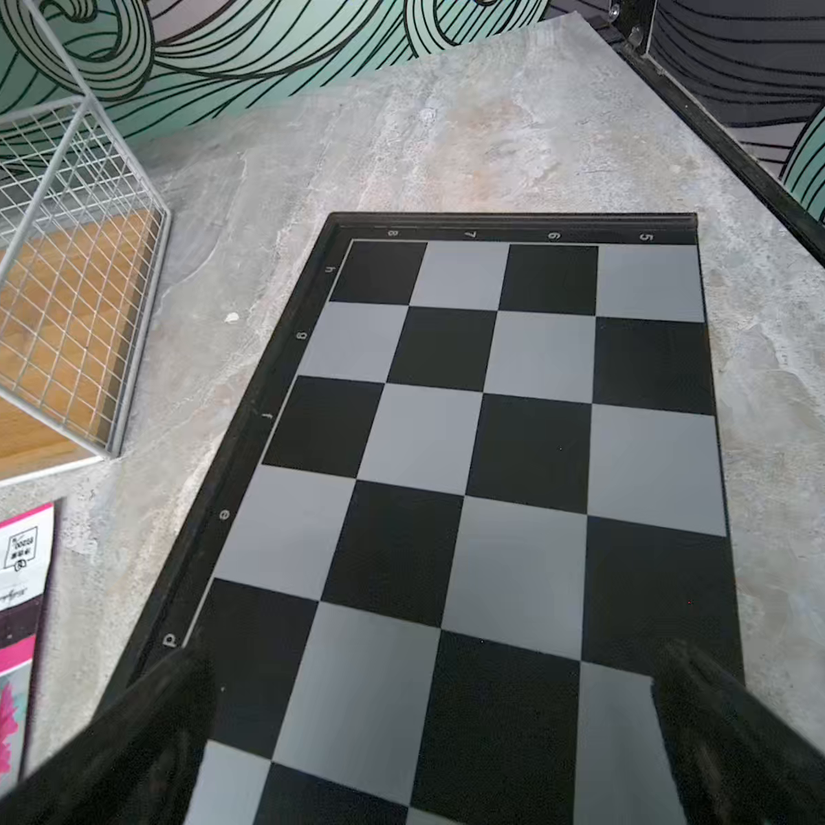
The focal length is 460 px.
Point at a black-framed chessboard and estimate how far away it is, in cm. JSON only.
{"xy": [452, 545], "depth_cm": 16.4}
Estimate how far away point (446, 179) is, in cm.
30.6
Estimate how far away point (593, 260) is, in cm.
23.7
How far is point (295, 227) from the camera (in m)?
0.304
